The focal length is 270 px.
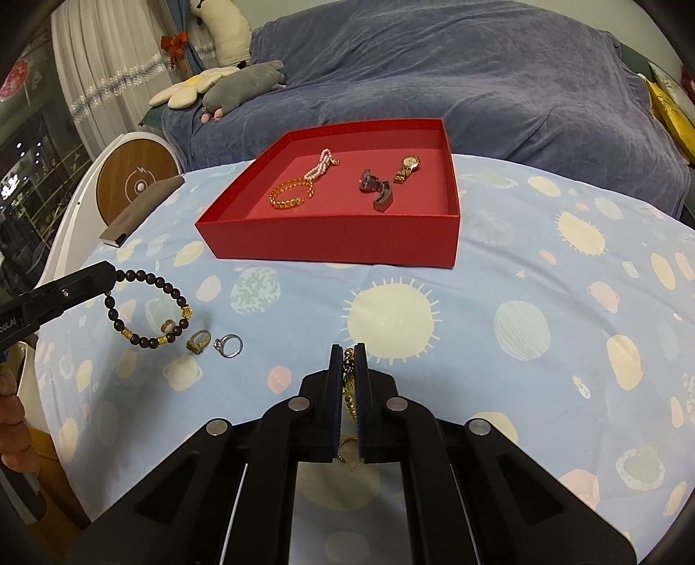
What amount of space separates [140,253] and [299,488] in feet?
1.299

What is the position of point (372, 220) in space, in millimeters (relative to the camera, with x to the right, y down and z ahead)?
(17, -43, 181)

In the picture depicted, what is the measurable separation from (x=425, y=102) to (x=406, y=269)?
0.663 metres

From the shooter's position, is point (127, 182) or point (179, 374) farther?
point (127, 182)

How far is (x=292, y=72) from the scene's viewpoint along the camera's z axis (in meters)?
1.052

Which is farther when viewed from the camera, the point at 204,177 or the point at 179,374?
the point at 204,177

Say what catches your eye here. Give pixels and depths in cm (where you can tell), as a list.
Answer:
- planet-print tablecloth [543, 278]: 17.4 cm
- silver ring [229, 346]
- red tray [335, 244]: 20.8 cm
- gold ring [199, 341]

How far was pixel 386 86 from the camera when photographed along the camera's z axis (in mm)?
683

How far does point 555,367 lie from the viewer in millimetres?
130

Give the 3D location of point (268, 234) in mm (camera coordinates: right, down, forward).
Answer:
(-67, -40, 216)

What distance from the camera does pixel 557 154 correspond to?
51.2 cm

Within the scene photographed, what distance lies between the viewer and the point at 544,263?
0.598 feet

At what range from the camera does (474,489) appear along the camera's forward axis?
49 millimetres

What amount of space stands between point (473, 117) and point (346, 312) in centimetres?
69.6

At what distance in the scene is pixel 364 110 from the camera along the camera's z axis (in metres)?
0.680

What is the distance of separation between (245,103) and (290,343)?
1.200 meters

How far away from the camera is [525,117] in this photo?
511 mm

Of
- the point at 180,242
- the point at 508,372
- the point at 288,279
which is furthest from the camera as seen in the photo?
the point at 180,242
